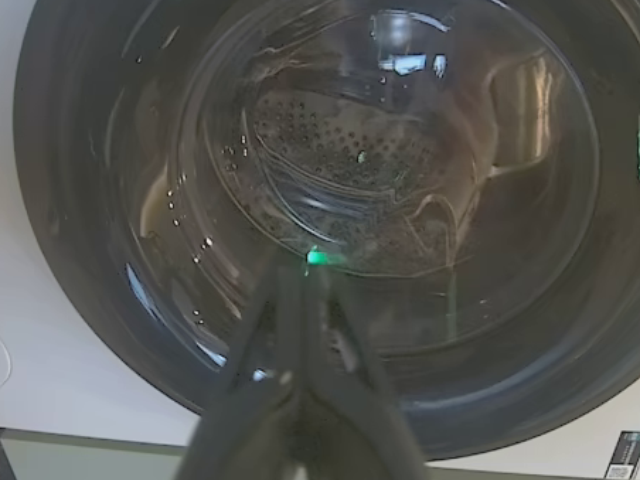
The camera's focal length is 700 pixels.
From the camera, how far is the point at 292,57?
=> approximately 0.45 metres
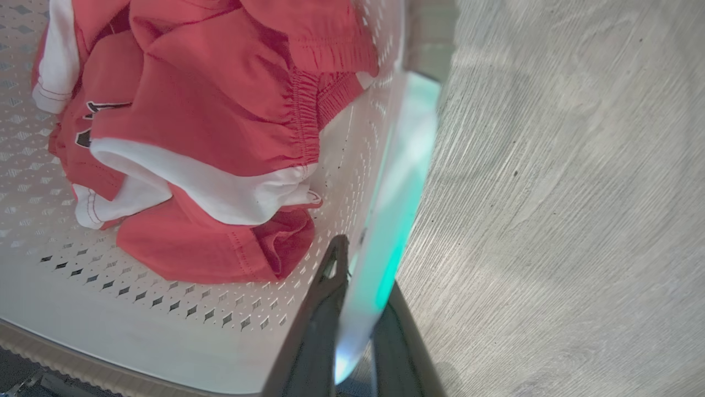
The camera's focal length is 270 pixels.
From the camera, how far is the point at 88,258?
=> approximately 0.17 metres
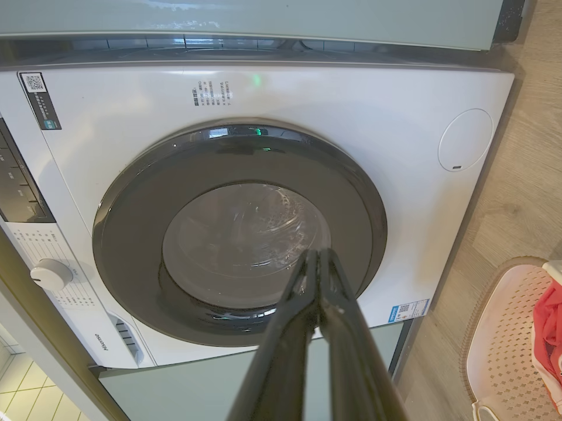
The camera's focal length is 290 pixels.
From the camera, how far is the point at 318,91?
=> approximately 0.41 metres
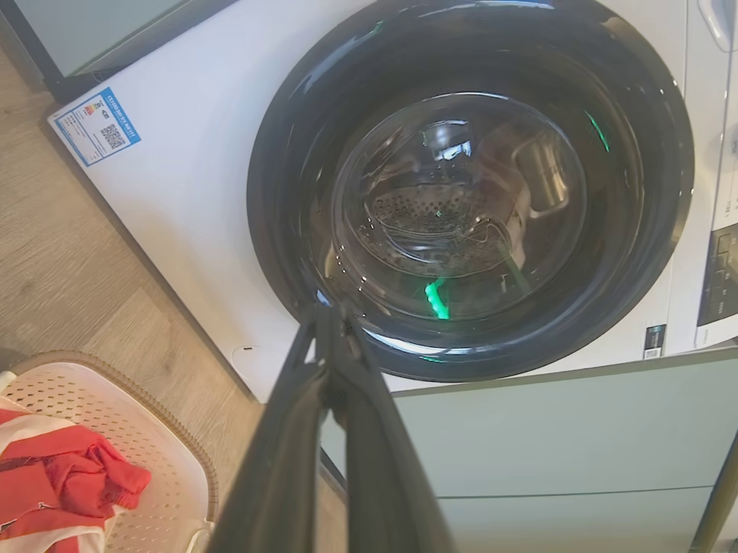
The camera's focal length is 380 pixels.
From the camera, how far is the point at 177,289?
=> approximately 0.58 metres
